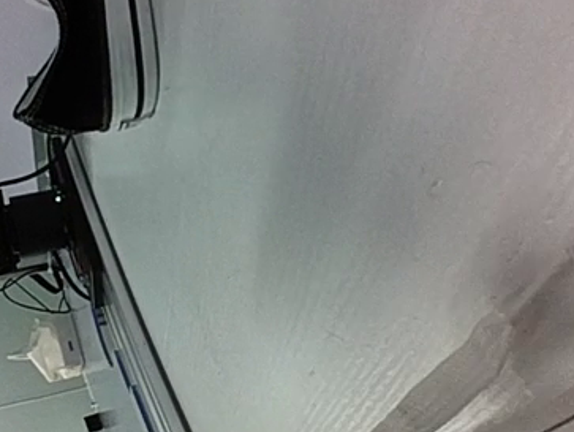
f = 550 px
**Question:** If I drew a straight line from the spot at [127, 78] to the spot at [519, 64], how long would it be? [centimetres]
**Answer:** 20.6 centimeters

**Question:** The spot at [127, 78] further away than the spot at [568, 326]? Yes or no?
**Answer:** yes

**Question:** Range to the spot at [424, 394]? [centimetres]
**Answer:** 13.0 centimeters

